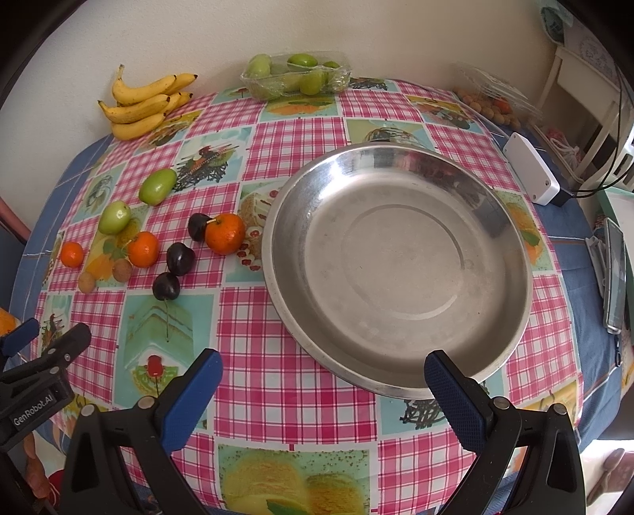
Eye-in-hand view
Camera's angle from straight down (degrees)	28
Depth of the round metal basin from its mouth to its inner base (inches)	1.2
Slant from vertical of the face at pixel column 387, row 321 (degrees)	89
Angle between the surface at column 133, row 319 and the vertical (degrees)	90
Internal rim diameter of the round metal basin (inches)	8.7
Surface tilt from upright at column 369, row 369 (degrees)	26
